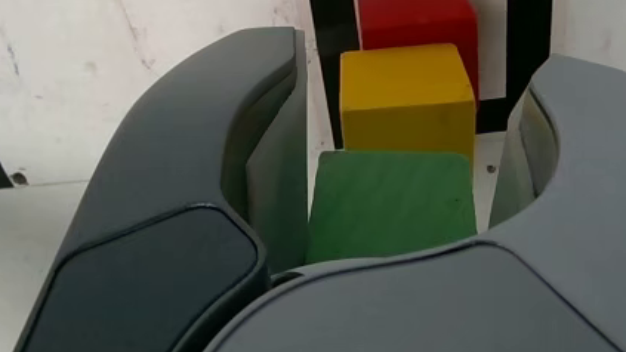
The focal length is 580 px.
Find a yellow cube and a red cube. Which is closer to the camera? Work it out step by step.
Yellow cube: pixel (388, 102), depth ≈ 17.4 cm
Red cube: pixel (431, 11), depth ≈ 20.7 cm
Comparison: 17.4 < 20.7
Closer to the camera: yellow cube
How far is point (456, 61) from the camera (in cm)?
18.9
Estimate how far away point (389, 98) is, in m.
0.176
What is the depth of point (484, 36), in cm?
24.1
